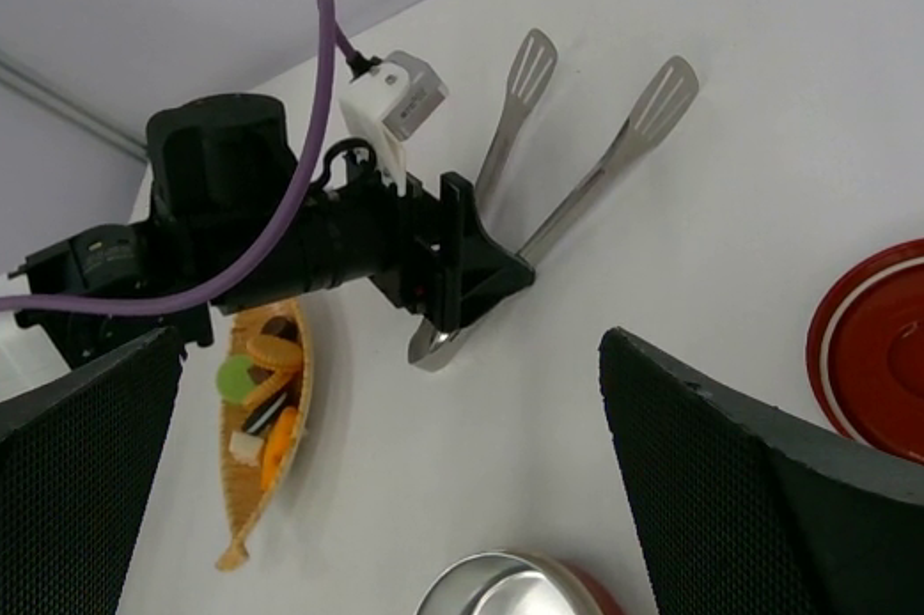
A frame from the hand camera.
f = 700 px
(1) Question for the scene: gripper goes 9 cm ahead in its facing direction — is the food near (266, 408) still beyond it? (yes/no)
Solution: Yes
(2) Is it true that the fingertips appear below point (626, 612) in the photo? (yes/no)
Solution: No
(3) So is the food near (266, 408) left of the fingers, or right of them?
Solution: Left
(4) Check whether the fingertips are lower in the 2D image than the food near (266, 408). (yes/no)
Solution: No
